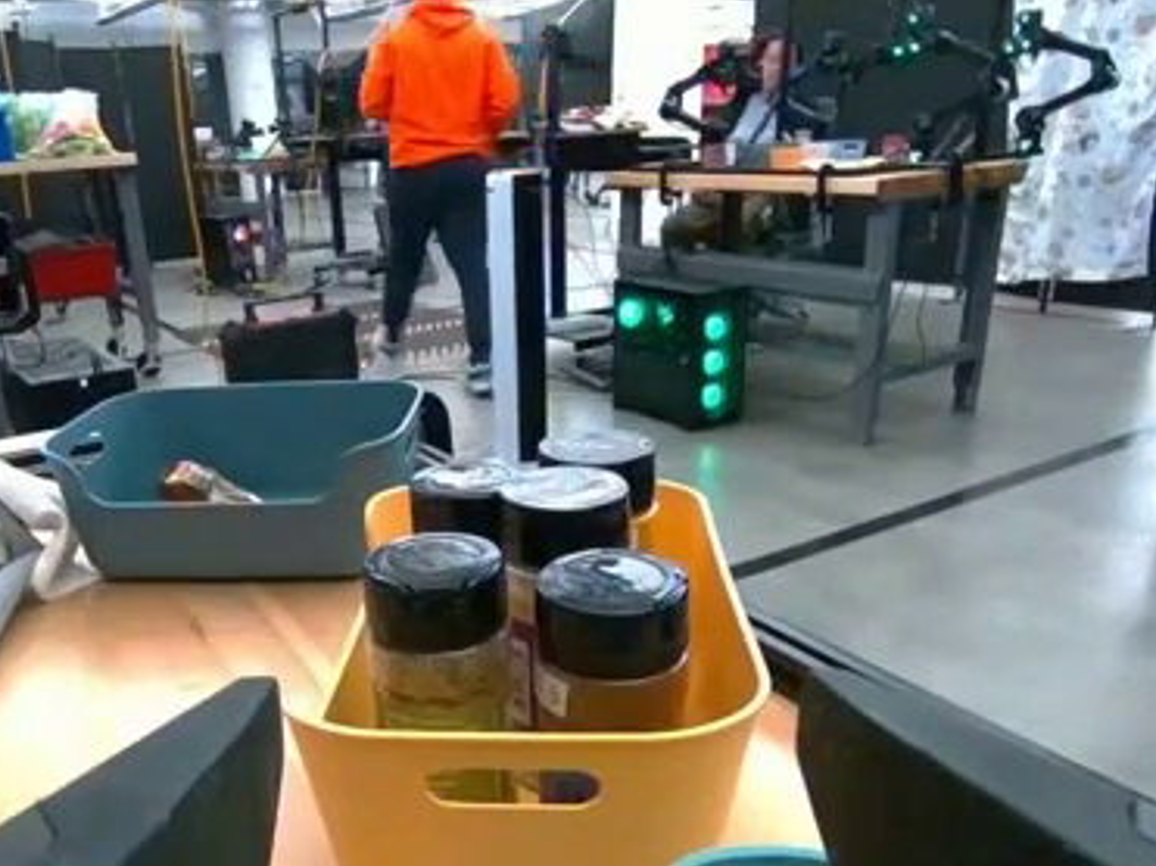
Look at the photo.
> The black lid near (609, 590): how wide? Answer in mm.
42 mm
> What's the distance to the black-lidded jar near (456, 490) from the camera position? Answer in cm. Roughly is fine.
36 cm
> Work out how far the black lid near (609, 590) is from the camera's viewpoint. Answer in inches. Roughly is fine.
11 in
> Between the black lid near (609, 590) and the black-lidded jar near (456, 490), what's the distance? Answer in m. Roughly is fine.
0.09 m
